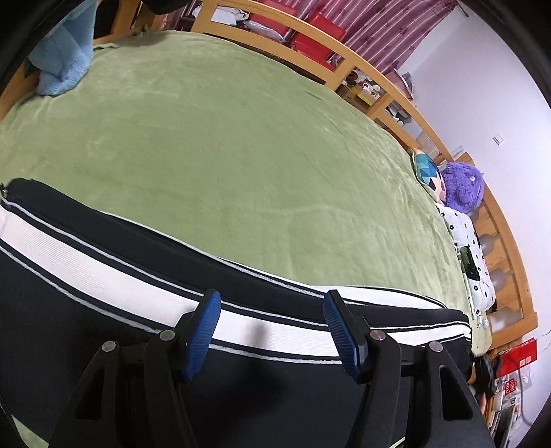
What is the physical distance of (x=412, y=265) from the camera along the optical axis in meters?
0.407

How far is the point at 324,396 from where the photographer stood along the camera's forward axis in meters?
0.129

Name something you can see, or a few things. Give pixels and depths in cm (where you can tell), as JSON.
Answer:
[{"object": "wooden bed rail", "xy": [378, 79], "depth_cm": 68.2}, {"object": "purple plush toy", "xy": [463, 188]}, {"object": "pale blue towel", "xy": [65, 58]}, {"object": "patterned pillow", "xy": [471, 255]}, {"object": "pants", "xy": [103, 275]}]

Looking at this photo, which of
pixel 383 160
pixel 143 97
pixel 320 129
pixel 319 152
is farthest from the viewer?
pixel 383 160

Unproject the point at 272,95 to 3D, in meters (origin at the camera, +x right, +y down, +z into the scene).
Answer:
(0.004, -0.385, 0.475)

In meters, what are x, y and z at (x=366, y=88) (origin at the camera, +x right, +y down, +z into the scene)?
(0.777, -1.231, 1.278)

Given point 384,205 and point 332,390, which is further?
point 384,205

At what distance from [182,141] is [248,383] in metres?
0.292

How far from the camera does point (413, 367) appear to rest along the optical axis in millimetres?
61

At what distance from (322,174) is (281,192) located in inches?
4.95

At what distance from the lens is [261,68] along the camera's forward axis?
0.558 meters

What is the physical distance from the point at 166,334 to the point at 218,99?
0.431 metres

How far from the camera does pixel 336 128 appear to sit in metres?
0.565

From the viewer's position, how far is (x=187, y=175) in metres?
0.236

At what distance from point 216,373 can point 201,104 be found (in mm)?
405

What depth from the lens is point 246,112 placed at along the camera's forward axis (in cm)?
37.0

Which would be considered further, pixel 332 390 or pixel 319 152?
pixel 319 152

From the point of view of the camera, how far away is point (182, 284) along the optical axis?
13.8cm
